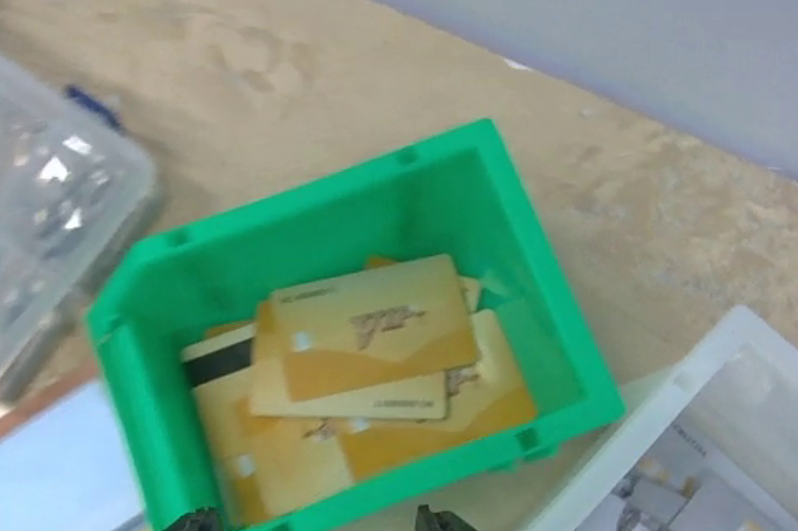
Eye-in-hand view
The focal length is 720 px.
Side to side, the width of the cream-and-orange VIP card at x=376, y=323 is about 5.3 centimetres.
Measured from the camera, the cream-and-orange VIP card at x=376, y=323 is 32.6 centimetres away.
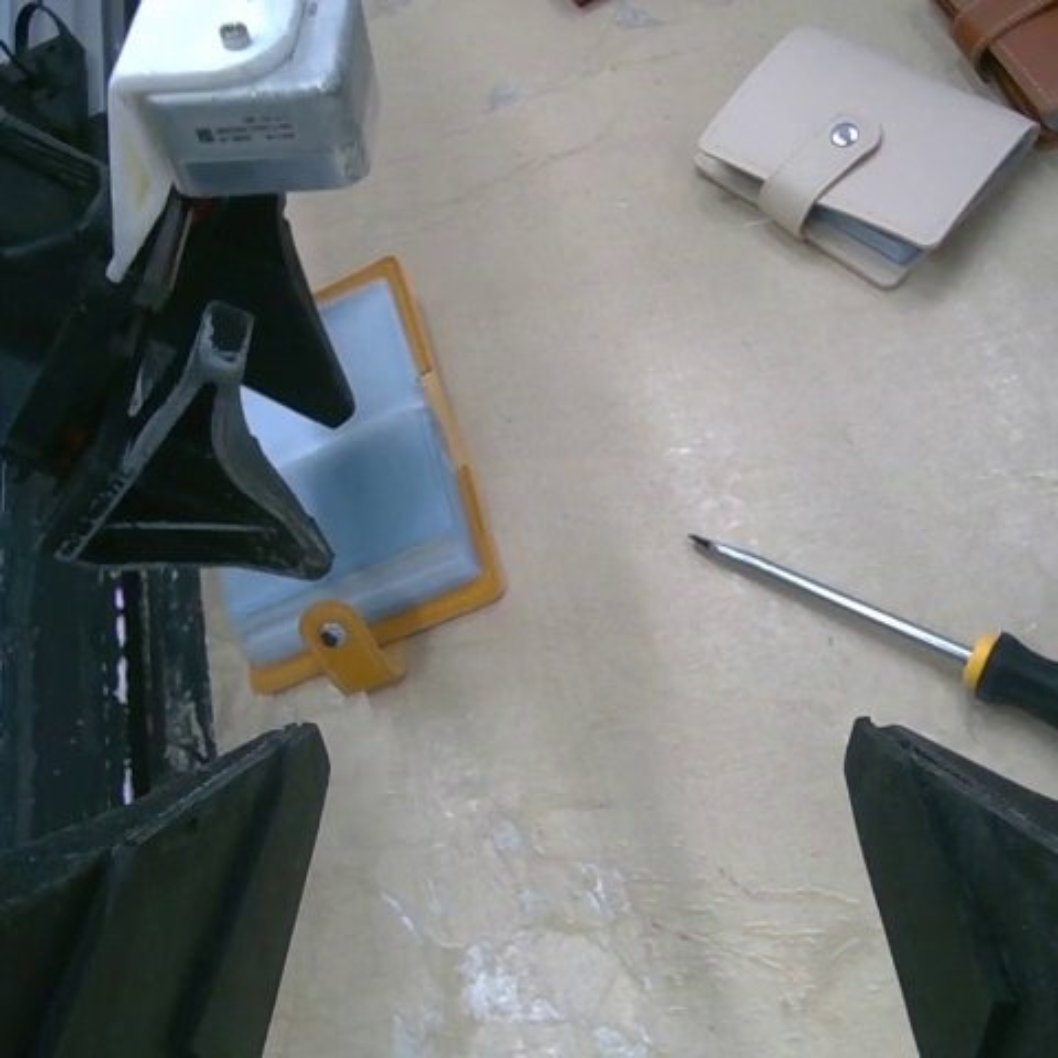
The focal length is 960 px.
Side to side, the width of the card holder at x=851, y=144 is about 7.3 centimetres.
Measured from the camera, the card holder at x=851, y=144 is 34.8 centimetres away.
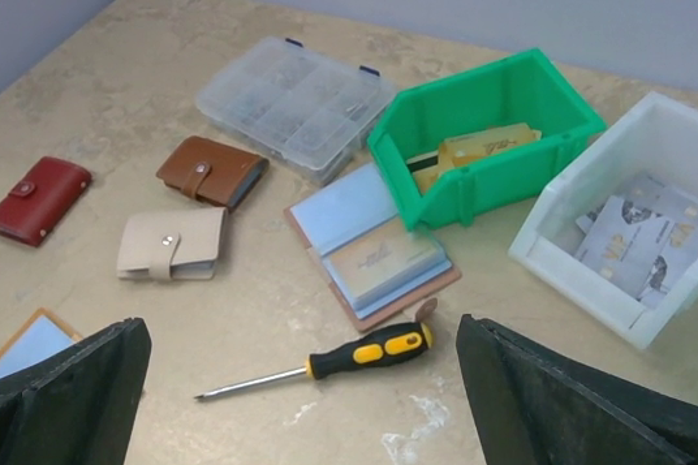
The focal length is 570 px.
Measured from the camera, the screwdriver is 44.1 centimetres away.
